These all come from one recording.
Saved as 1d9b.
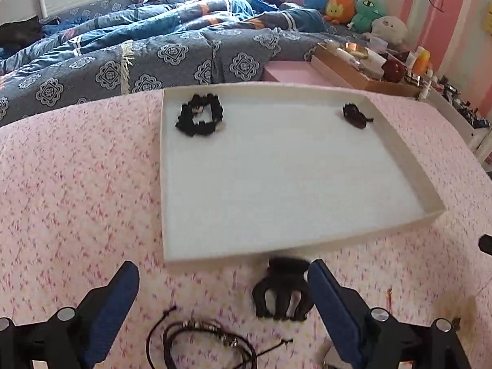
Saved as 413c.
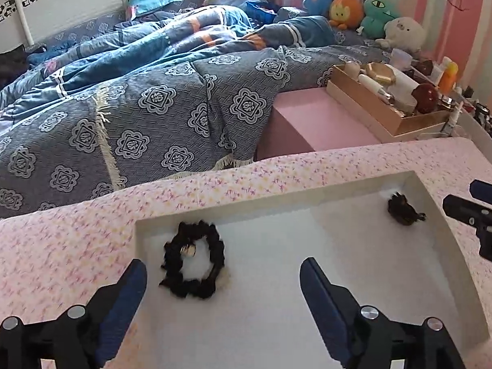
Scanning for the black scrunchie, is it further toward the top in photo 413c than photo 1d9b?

No.

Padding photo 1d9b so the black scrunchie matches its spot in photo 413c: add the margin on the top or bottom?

Top.

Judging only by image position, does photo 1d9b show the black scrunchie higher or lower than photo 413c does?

Higher.

